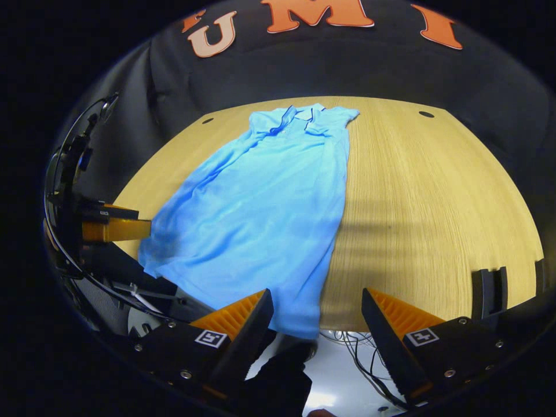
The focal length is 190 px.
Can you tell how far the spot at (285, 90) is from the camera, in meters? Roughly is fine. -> About 0.59 meters.
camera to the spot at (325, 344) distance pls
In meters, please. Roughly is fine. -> About 0.56 meters.
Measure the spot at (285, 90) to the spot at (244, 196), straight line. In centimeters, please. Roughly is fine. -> About 60 centimeters.
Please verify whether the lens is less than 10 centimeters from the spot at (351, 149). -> No.
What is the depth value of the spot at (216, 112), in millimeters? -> About 737 millimeters.
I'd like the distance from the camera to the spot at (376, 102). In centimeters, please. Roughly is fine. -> About 46 centimeters.
